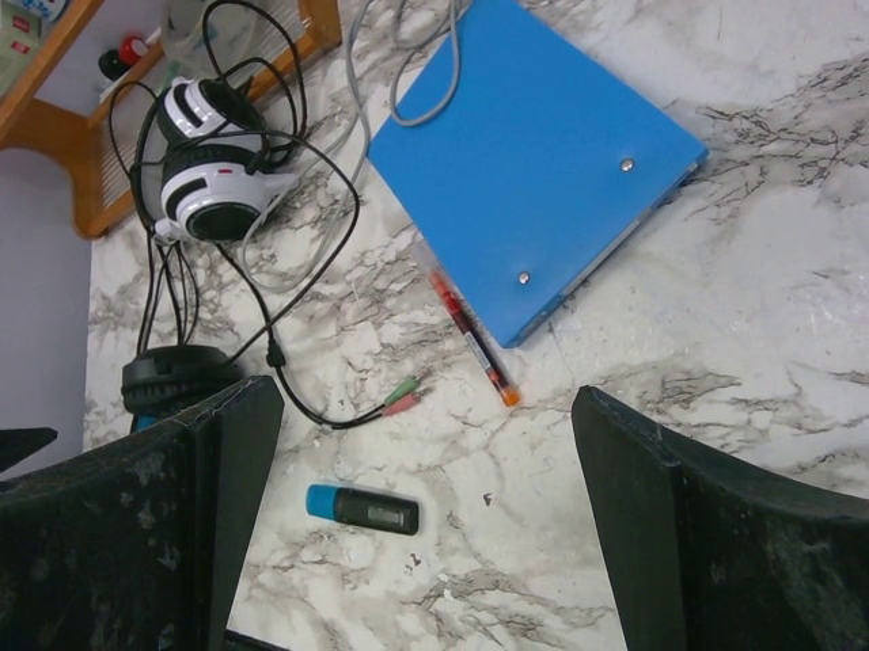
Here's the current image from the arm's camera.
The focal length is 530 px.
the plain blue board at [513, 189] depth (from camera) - 34.9 cm.
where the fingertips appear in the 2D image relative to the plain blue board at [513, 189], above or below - Below.
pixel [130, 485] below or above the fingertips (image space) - Below.
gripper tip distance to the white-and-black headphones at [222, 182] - 37.9 cm.
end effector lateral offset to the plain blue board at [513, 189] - Right 5.6 cm.
